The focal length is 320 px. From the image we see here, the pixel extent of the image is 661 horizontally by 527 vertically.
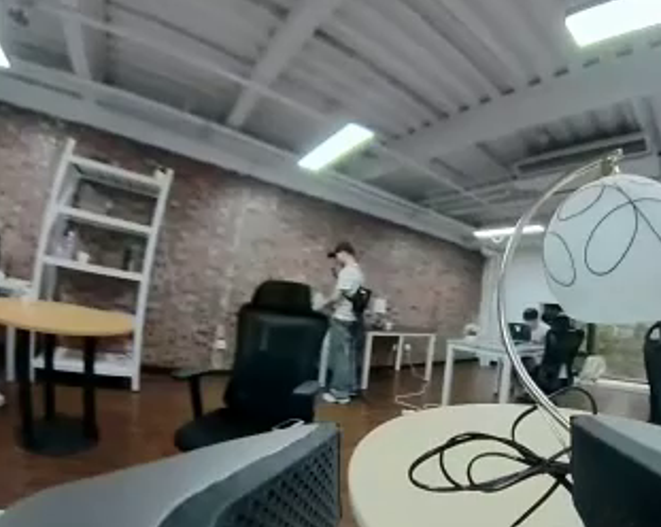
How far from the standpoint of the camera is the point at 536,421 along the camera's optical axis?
0.853 meters

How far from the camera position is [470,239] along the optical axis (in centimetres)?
568.2

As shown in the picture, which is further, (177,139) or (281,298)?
(177,139)

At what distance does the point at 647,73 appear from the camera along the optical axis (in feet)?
4.125

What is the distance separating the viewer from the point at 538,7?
1408 millimetres

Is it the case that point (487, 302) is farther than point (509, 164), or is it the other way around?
point (487, 302)

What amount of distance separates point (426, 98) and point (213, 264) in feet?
9.761

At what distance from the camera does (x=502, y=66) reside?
2059 mm

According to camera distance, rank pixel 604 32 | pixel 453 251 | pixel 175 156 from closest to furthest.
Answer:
pixel 604 32 < pixel 175 156 < pixel 453 251

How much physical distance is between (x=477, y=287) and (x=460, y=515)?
6.401 m

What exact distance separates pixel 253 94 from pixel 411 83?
4.651ft

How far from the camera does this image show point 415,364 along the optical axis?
550.3cm

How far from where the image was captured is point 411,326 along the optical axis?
5.469m

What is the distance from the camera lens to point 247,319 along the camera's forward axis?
6.003 ft

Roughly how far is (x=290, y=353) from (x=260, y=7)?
93.82 inches

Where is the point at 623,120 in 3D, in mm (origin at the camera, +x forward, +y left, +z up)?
(2005, -2621, 1430)

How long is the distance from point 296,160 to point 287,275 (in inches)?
60.06

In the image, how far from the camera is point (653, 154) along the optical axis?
6.118ft

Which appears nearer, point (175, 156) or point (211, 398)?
point (211, 398)

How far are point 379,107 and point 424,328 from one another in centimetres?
393.0

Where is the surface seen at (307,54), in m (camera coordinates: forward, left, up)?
(2.578, 0.303, 1.760)

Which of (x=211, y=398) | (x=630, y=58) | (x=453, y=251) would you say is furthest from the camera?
(x=453, y=251)

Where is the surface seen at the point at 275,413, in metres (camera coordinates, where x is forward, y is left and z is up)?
(1.651, 0.314, -0.756)
